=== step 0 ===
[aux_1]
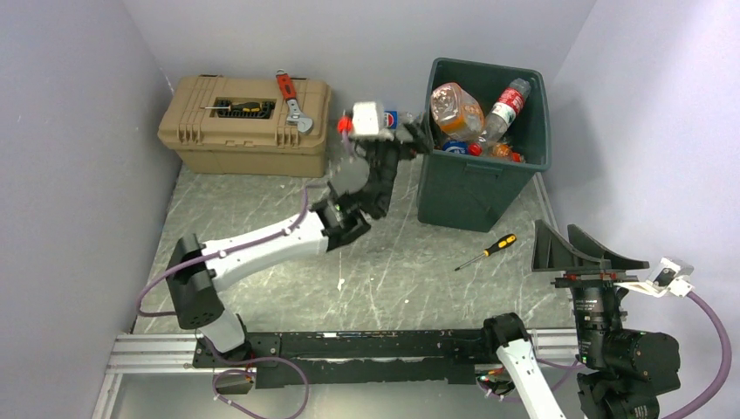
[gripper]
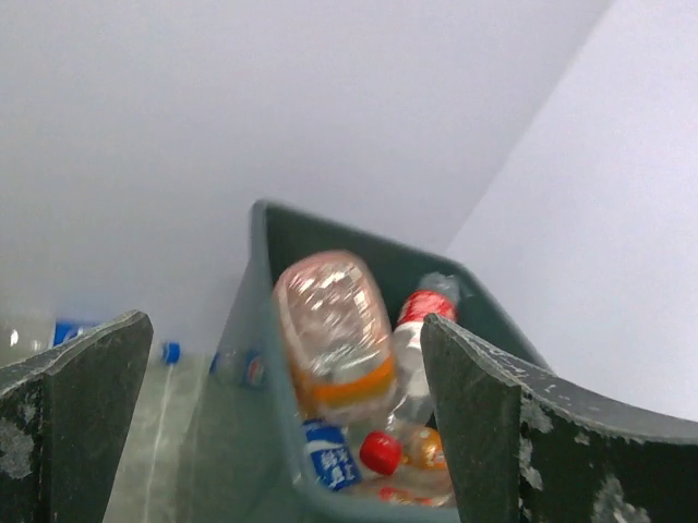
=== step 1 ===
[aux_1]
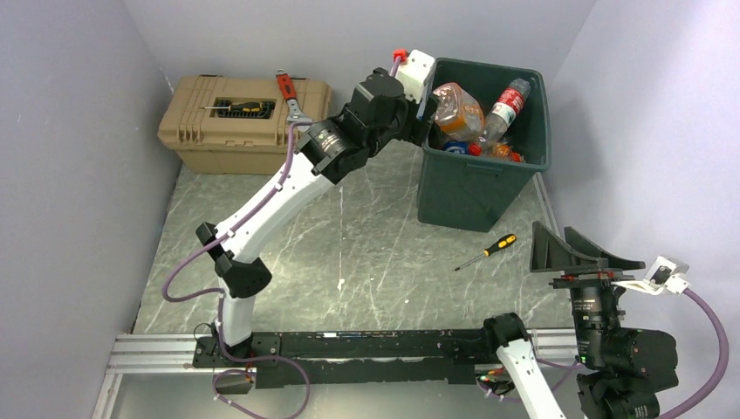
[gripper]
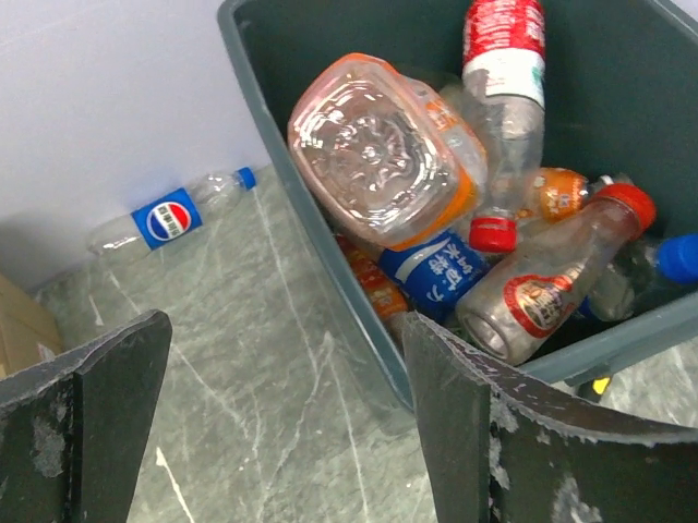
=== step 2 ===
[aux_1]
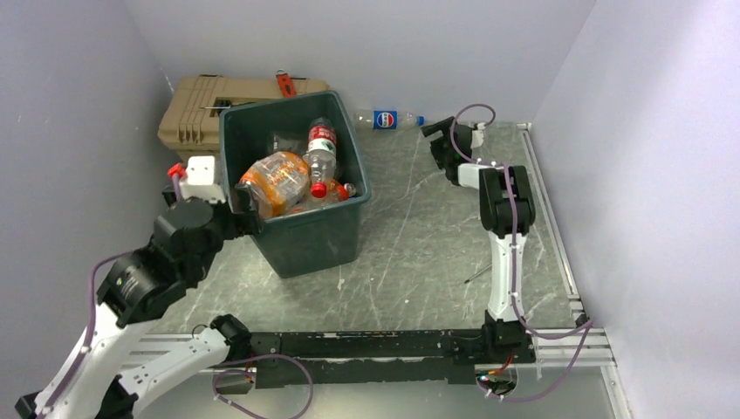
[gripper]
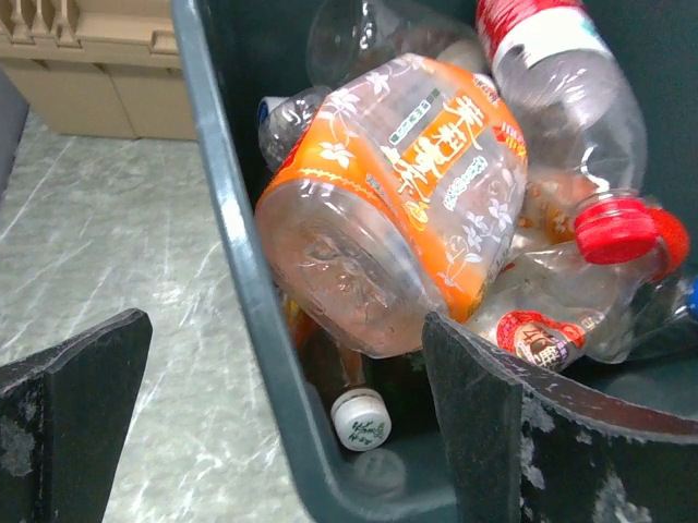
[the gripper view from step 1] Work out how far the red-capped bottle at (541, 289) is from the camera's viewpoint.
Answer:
Approximately 0.307 meters
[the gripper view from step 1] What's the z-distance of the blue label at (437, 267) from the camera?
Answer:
Approximately 0.351 meters
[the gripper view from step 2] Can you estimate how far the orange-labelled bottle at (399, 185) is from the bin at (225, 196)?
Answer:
Approximately 0.088 meters
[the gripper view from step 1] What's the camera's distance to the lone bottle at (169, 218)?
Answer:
Approximately 0.582 meters
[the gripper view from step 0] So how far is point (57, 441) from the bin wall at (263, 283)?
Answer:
Approximately 0.256 meters
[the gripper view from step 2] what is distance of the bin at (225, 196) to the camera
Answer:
Approximately 0.150 meters
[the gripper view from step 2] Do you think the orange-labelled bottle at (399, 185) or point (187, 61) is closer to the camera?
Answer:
Point (187, 61)
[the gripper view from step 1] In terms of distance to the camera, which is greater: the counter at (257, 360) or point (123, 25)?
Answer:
The counter at (257, 360)
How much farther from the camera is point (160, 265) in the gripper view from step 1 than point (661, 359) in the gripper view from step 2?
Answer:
0.309 meters
